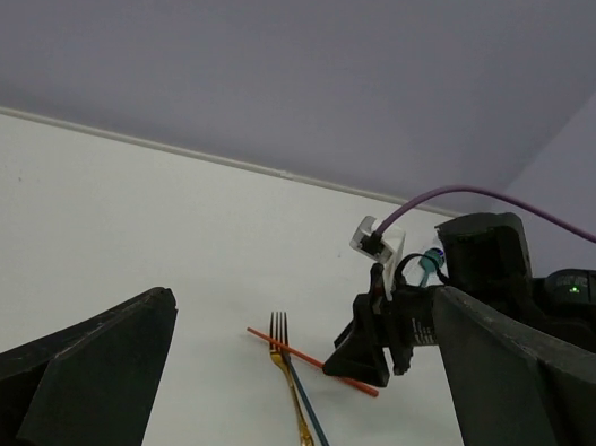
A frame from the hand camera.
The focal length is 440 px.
* **the point at (293, 202) range from camera:** 802 millimeters
* **viewer distance to the point at (449, 197):** 1041 millimeters
* **the fork at pixel (294, 393) camera distance:** 500 millimeters
